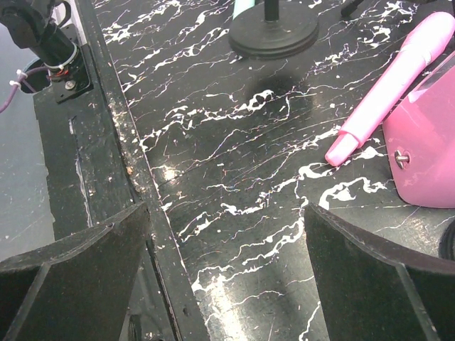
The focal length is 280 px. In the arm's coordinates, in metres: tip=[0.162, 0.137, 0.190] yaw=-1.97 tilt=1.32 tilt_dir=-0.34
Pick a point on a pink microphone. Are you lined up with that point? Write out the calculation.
Pink microphone: at (425, 42)
Spot straight below the gripper: (259, 260)
Offset right in the picture ~ 0.213 m
Offset up in the picture ~ 0.235 m
Picture right, in the arm's axes = (cos(yaw), sin(yaw)) = (cos(-1.97), sin(-1.97)) = (-0.389, -0.921)
Picture up, in the arm's axes = (-sin(yaw), cos(yaw)) = (0.921, -0.389)
Move = offset right * picture right + offset up * picture up = 0.213 * (-0.389, -0.921) + 0.235 * (0.921, -0.389) = (0.134, -0.288) m
Target = tip + move = (0.162, 0.137) + (0.134, -0.288) = (0.296, -0.151) m
Distance to move = sqrt(0.134**2 + (-0.288)**2) = 0.318 m
Lined up (within 0.02 m)? 0.318 >= 0.02, so no
